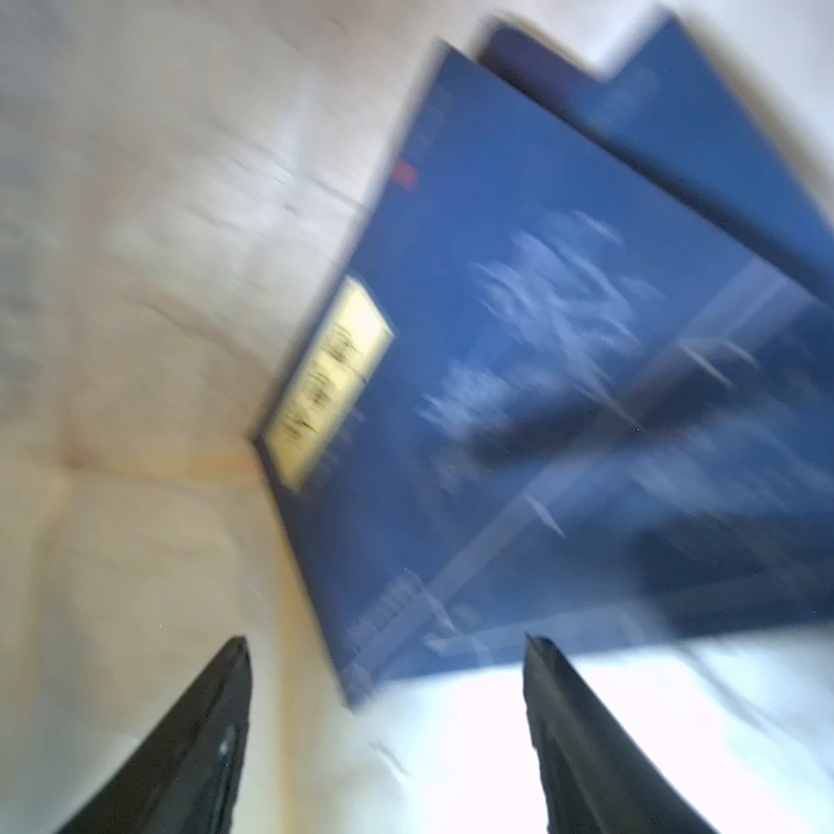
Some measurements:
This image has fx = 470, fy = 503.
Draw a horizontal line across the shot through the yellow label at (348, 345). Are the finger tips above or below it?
below
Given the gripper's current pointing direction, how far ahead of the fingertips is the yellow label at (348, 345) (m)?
0.111 metres
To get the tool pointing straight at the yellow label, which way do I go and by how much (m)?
0.018 metres left and 0.027 metres up
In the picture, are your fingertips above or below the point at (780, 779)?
above
